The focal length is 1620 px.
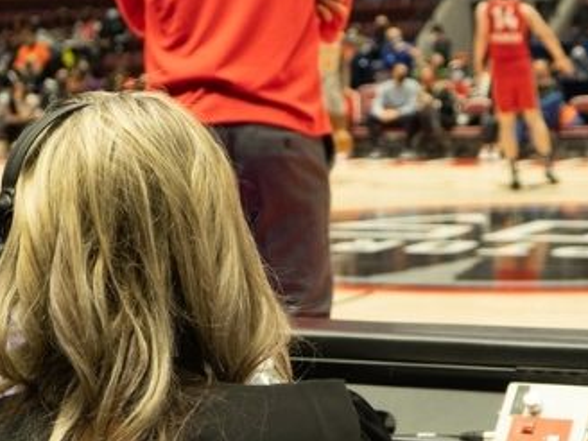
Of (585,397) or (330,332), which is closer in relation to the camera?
(585,397)

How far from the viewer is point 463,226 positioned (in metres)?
8.45

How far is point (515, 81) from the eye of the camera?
38.5 ft

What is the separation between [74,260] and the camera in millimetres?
1465

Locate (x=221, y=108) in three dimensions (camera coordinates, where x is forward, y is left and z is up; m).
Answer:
(3.29, 0.15, 0.23)

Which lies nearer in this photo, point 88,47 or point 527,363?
point 527,363

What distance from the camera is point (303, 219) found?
3.38m

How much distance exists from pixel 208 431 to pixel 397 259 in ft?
19.0

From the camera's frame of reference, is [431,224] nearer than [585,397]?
No

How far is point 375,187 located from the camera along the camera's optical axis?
11.1m

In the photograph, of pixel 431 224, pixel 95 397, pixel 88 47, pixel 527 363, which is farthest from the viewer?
pixel 88 47

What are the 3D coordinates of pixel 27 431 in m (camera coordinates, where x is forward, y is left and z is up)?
(1.47, 0.24, -0.19)

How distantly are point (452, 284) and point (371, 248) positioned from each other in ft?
4.23

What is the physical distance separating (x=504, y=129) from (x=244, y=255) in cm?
970

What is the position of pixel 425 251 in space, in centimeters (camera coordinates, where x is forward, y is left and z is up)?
(739, -60, -14)

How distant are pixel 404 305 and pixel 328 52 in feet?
6.62

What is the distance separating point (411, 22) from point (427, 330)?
559 inches

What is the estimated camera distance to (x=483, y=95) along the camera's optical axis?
1451 centimetres

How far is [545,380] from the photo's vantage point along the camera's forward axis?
2.94 meters

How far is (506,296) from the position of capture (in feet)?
19.5

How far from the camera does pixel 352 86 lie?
627 inches

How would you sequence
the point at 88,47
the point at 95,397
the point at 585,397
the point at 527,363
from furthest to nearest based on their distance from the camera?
the point at 88,47 > the point at 527,363 > the point at 585,397 > the point at 95,397

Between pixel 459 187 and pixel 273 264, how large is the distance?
774 cm
